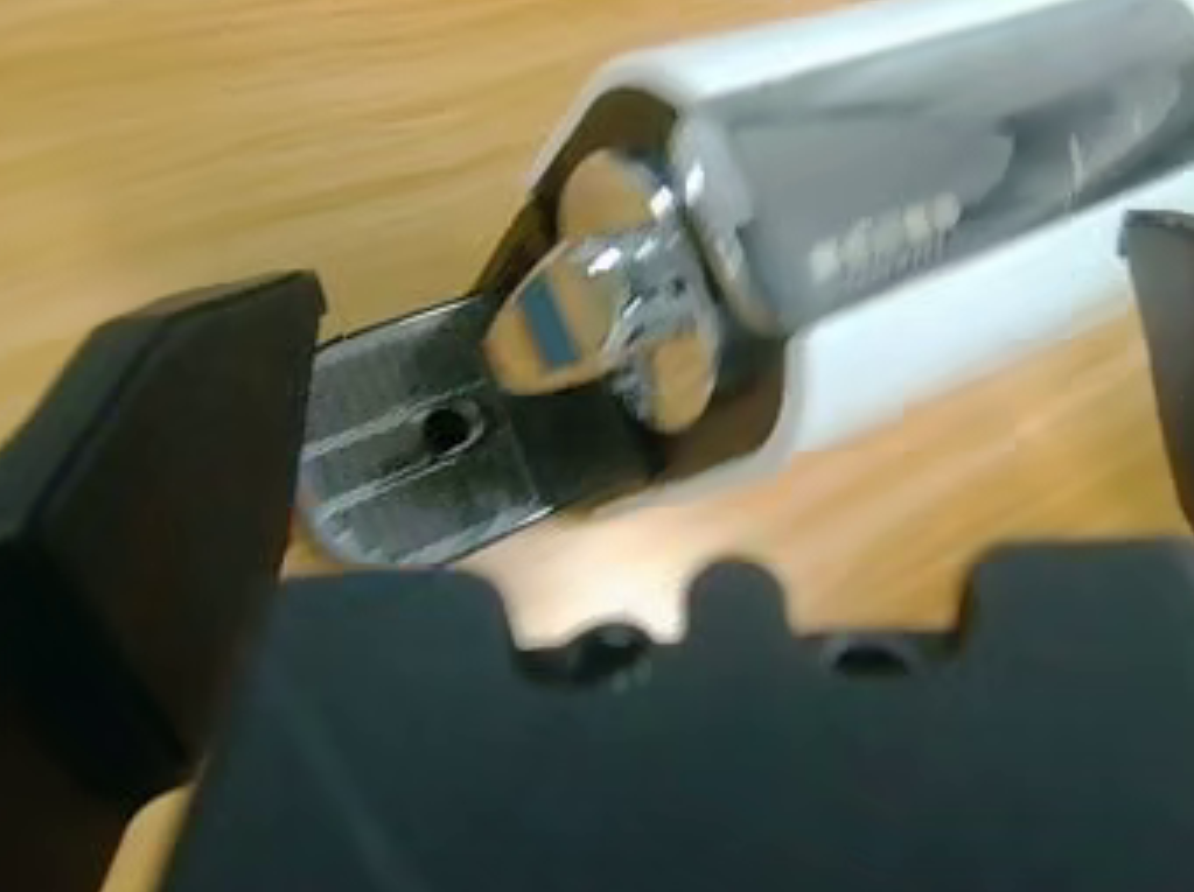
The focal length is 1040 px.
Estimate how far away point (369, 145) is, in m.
0.40
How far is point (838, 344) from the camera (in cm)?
21.6
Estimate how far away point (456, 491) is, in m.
0.35
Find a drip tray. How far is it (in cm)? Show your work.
Location: (425, 459)
Endpoints: (416, 313), (492, 539)
Apparent size = √((492 − 416)² + (539 − 313)²) = 238 px
Actual size ≈ 8.2 cm
Depth = focal length × actual size ÷ apparent size = 1040 × 8.2 ÷ 238 = 35.8 cm
